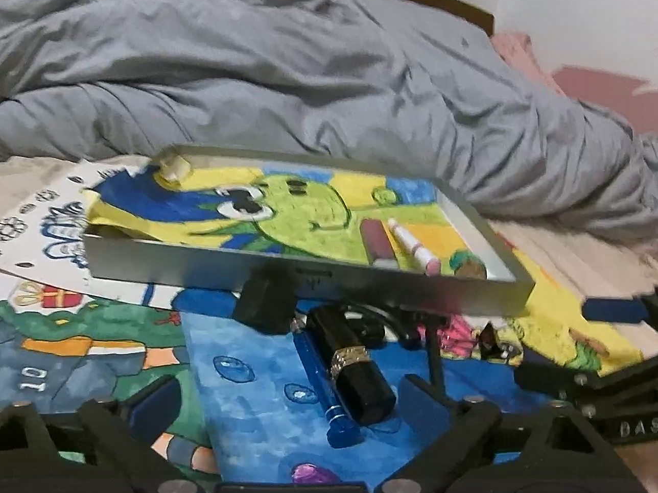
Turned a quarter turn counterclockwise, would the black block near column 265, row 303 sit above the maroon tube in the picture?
no
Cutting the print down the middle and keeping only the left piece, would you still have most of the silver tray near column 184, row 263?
yes
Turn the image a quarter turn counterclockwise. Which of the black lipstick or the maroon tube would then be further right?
the black lipstick
